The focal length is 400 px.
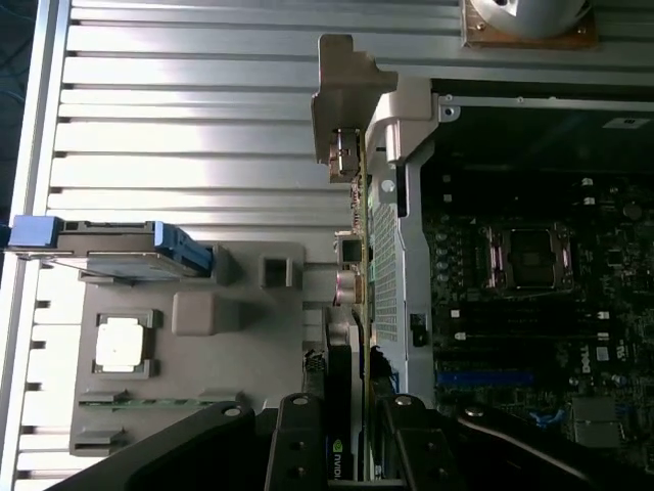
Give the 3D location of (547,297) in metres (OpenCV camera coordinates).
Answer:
(0.222, 0.047, 0.400)

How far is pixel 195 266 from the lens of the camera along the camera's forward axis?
33.5 cm

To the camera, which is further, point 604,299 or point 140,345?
point 604,299

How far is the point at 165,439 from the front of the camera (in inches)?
3.39

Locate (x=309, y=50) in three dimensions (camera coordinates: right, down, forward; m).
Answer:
(-0.020, -0.230, 0.462)

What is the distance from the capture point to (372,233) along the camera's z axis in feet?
1.242

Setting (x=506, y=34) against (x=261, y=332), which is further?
(x=506, y=34)

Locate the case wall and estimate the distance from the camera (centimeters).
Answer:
(404, 205), 27.6 centimeters

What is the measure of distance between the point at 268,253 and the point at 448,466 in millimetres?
351

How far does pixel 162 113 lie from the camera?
1.456ft

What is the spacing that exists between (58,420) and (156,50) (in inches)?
16.01

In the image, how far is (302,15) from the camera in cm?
47.1

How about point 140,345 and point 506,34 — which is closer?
point 140,345

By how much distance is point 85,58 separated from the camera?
0.454m

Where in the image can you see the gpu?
[365, 338]

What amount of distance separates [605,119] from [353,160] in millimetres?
274

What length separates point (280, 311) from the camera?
0.406 m

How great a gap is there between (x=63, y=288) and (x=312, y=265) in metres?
0.255

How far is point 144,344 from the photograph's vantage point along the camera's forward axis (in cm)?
38.1
